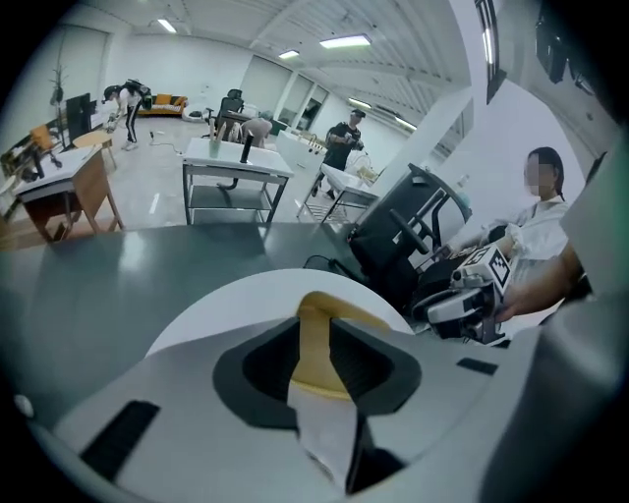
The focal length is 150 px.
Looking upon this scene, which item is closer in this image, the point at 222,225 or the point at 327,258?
the point at 222,225

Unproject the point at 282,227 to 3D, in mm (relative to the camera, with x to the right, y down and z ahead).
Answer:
(-273, -229, 1279)

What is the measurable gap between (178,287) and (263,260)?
0.54m

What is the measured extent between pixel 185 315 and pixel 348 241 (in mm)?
1547

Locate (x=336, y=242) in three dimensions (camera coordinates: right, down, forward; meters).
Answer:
(0.238, -0.115, 1.507)

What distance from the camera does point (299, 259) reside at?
1131 millimetres

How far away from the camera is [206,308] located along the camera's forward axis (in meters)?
0.17

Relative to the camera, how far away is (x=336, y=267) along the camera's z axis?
1277mm

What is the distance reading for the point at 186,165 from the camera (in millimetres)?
584

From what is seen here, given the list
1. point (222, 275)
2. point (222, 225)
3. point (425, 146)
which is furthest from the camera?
point (425, 146)

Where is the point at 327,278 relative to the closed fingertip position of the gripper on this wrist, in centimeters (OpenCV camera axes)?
(2.0, -0.4, 17.7)

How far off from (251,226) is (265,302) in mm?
1048

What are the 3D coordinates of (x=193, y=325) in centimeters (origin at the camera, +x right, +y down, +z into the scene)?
(-15.5, 9.4, 14.9)

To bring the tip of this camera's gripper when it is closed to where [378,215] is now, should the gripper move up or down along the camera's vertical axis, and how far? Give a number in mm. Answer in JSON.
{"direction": "up", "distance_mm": 426}

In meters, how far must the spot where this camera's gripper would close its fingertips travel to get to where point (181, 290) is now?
0.86

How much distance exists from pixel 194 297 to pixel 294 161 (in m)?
3.75

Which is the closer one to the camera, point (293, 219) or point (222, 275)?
point (222, 275)

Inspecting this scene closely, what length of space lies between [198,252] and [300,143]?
11.562 ft

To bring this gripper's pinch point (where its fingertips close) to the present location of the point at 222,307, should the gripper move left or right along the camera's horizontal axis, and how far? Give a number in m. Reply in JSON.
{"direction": "left", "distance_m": 0.134}

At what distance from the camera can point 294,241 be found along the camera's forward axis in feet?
4.06

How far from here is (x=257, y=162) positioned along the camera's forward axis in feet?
2.82

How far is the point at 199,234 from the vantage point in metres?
0.86

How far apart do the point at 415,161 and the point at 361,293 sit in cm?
195.2

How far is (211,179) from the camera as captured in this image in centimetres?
163.1

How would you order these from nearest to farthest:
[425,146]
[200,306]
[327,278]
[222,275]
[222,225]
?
[200,306] → [327,278] → [222,275] → [222,225] → [425,146]

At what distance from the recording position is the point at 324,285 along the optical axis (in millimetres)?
274
